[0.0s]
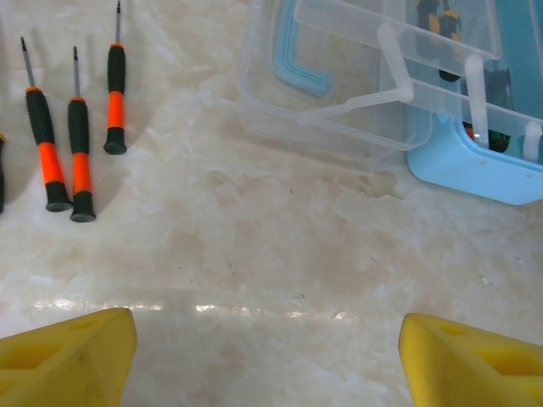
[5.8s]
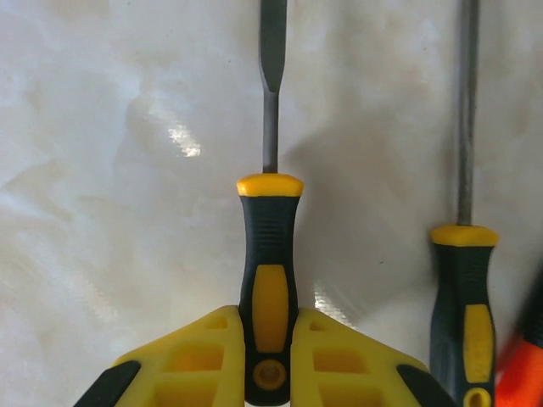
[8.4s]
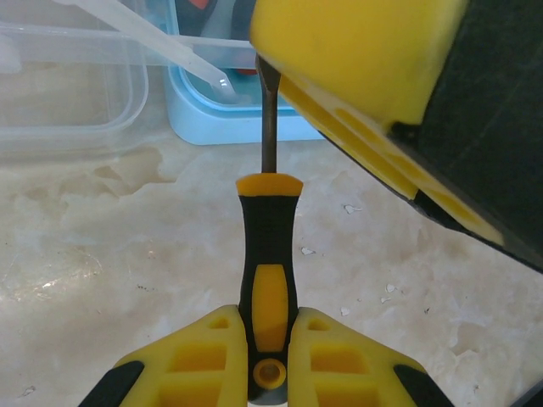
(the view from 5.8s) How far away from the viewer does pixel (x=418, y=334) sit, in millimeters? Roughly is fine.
108
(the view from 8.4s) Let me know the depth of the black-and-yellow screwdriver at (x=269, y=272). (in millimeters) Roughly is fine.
83
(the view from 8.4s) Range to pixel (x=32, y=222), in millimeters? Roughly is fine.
179
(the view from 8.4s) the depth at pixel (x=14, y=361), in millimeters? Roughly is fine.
168
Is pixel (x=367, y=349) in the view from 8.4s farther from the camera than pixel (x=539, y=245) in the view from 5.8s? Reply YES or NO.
NO.
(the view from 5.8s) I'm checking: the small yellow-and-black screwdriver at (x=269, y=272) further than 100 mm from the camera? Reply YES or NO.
NO.
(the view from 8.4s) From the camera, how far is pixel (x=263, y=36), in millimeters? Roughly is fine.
57
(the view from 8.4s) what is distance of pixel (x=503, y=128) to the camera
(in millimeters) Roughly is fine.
42
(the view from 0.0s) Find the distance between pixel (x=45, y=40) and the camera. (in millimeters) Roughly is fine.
263
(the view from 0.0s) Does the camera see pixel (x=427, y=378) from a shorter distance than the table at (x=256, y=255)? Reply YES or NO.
YES.
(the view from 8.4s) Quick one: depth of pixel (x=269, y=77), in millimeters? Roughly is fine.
88
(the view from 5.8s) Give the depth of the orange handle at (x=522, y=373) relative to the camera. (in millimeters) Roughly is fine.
104
